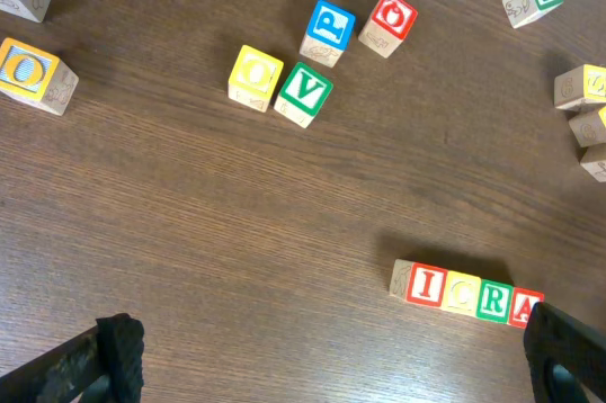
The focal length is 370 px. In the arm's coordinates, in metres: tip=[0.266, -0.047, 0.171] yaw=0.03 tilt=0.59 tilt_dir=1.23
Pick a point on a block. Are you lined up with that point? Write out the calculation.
Block: pixel (27, 73)
Going straight down, the gripper lands at: (261, 270)
Offset right in the picture ≈ -0.143 m
Offset up in the picture ≈ 0.120 m
Picture right, in the arm's axes = (cos(yaw), sin(yaw)) = (cos(0.03), sin(0.03)) = (1.000, 0.030)
Picture up, in the arm's axes = (-sin(yaw), cos(yaw)) = (-0.030, 1.000)
Move = offset right × picture right + offset up × picture up = -0.143 × (1.000, 0.030) + 0.120 × (-0.030, 1.000) = (-0.147, 0.116) m
Target = tip + move = (0.266, -0.047) + (-0.147, 0.116) = (0.119, 0.069) m
Distance to move = √((-0.147)² + 0.116²) = 0.187 m
Lined up (within 0.02 m)? 0.187 ≥ 0.02, so no
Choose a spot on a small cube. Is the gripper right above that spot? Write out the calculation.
Small cube: pixel (584, 86)
Going straight down, the gripper lands at: (261, 270)
Offset right in the picture ≈ 0.276 m
Offset up in the picture ≈ 0.160 m
Picture right, in the arm's axes = (cos(yaw), sin(yaw)) = (cos(0.03), sin(0.03)) = (1.000, 0.030)
Picture up, in the arm's axes = (-sin(yaw), cos(yaw)) = (-0.030, 1.000)
Move = offset right × picture right + offset up × picture up = 0.276 × (1.000, 0.030) + 0.160 × (-0.030, 1.000) = (0.271, 0.168) m
Target = tip + move = (0.266, -0.047) + (0.271, 0.168) = (0.537, 0.121) m
Distance to move = √(0.271² + 0.168²) = 0.319 m
Lined up (within 0.02 m)? 0.319 ≥ 0.02, so no
